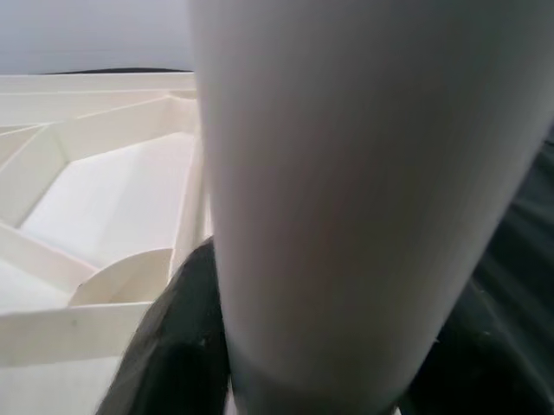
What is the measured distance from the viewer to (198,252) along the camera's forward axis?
7.7cm

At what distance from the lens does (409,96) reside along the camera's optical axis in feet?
0.139

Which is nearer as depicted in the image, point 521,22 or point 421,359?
point 521,22

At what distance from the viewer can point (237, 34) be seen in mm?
45

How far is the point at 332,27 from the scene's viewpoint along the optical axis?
0.040 m

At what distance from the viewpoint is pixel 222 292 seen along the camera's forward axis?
0.061 meters

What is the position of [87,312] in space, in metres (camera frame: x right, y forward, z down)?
(-0.060, 0.110, 0.034)

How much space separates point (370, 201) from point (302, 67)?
0.78 inches

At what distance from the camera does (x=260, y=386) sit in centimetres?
6.2

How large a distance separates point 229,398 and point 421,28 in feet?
0.231

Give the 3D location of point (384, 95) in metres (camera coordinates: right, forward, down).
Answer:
(0.013, 0.043, -0.013)

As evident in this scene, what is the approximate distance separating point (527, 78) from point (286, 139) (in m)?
0.030

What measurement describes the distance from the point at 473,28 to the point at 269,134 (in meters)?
0.027

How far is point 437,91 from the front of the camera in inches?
1.66

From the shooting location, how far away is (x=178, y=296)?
0.063m

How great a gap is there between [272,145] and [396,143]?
16 mm

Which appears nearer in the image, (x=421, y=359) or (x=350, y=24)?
(x=350, y=24)

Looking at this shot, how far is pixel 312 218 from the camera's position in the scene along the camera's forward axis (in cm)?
5.1

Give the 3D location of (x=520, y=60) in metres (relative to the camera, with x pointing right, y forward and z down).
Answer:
(0.029, 0.041, -0.017)
